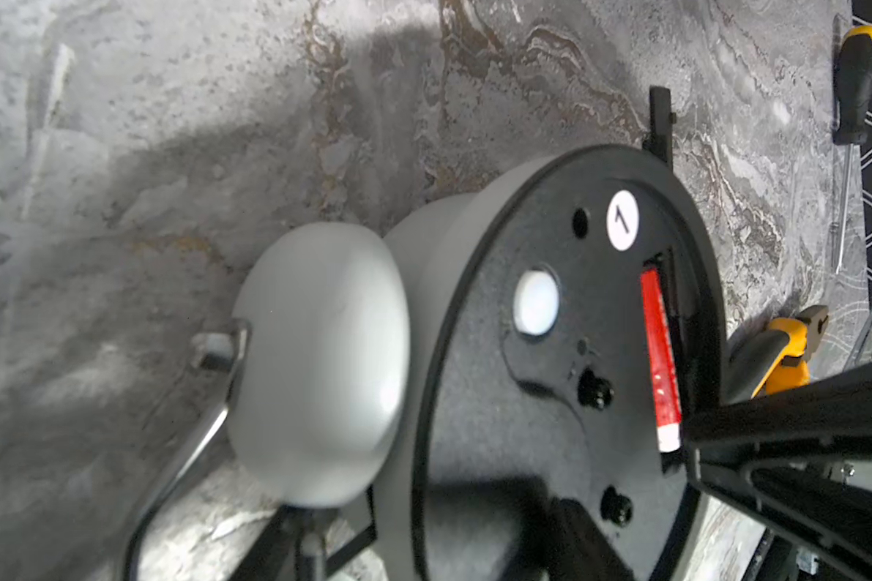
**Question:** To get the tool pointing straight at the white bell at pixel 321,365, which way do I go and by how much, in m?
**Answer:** left by 0.017 meters, then up by 0.040 meters

